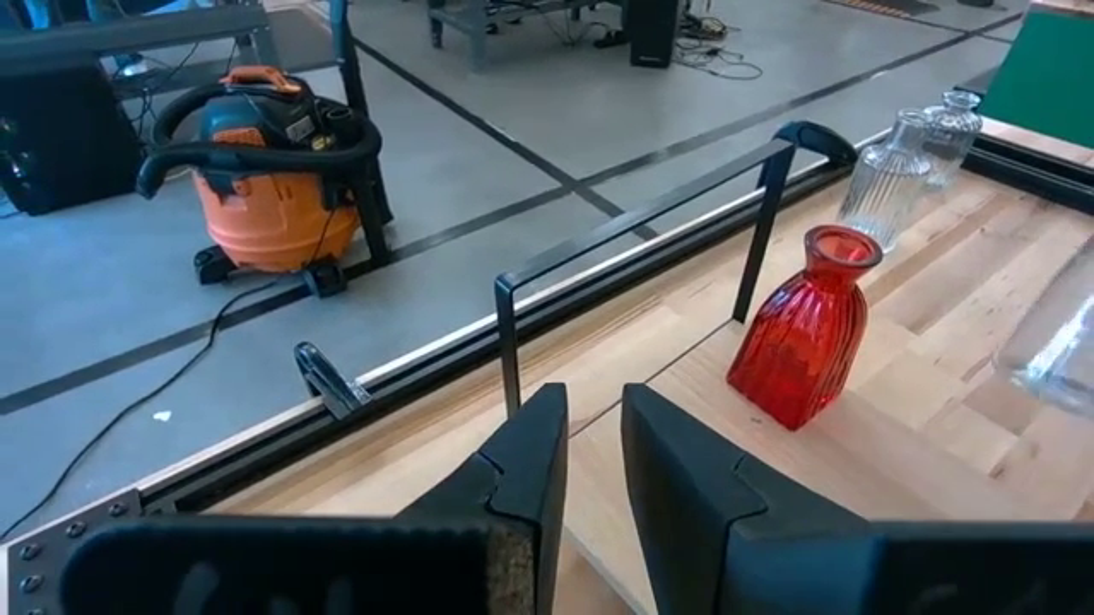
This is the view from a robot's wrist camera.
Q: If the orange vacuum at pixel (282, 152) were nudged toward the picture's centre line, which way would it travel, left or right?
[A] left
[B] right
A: [B]
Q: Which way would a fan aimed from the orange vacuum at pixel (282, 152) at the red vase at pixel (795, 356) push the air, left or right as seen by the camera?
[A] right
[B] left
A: [A]
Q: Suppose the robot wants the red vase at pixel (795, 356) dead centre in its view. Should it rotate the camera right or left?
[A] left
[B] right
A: [B]
